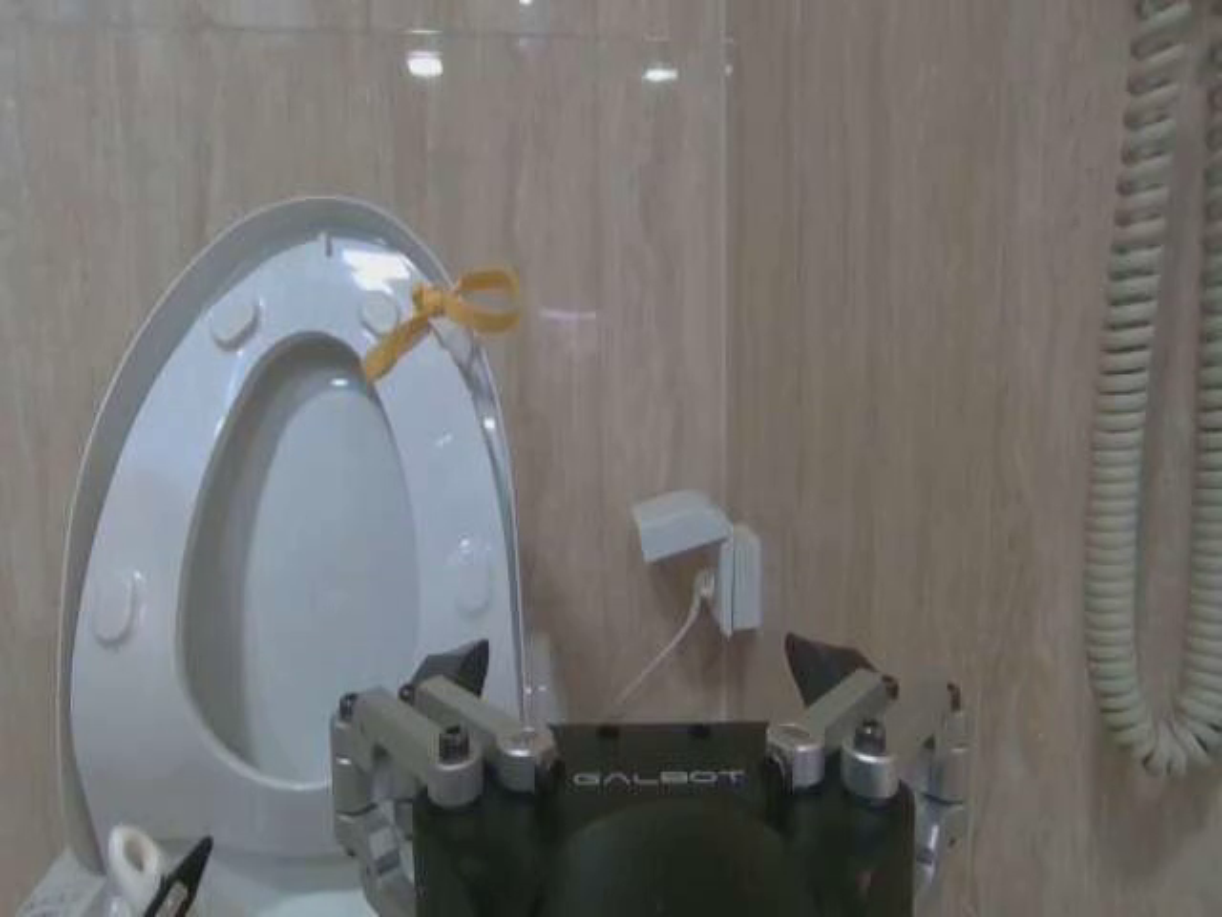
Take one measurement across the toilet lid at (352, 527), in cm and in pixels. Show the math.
Real span ≈ 37.7 cm
Endpoints: (71, 527), (512, 527)
Apparent span = 512 - 71 = 441 px
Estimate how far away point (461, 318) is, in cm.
56.4
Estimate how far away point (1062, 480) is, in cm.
32.2
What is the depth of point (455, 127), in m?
0.840
